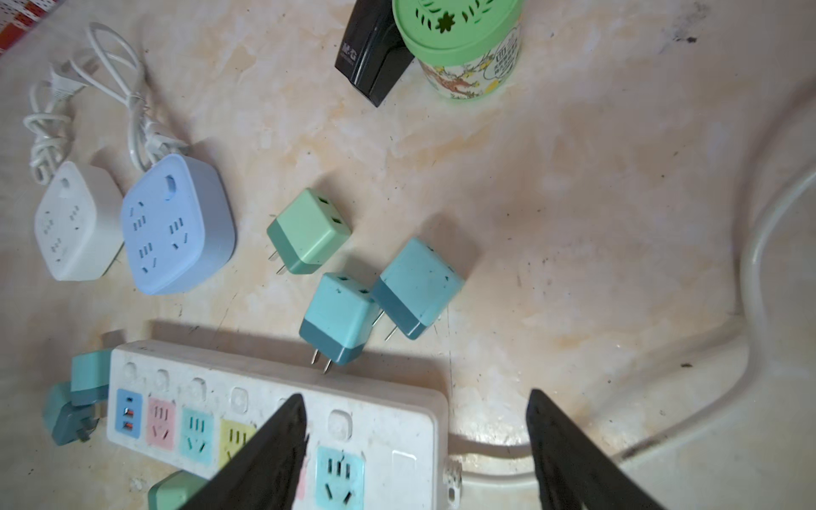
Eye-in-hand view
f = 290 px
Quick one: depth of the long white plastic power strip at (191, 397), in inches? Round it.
~9 inches
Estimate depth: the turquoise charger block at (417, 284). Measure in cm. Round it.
~17 centimetres
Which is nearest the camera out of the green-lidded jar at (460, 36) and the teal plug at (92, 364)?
the green-lidded jar
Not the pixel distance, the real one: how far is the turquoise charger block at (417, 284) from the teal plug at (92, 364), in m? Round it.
~0.34 metres
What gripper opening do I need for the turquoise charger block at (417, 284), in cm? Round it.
~4 centimetres
